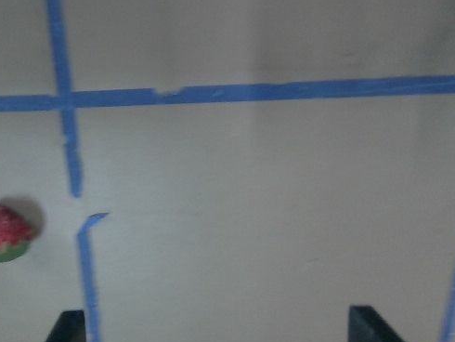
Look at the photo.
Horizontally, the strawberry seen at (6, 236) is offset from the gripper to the left.
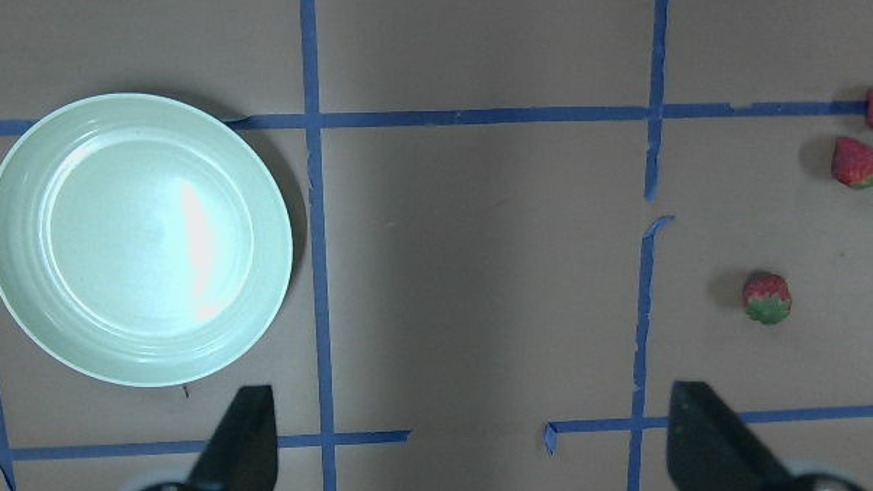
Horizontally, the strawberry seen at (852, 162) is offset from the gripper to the right.
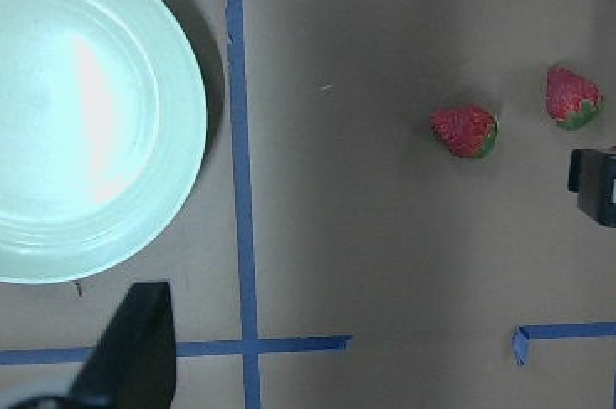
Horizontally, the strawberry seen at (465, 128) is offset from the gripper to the right.
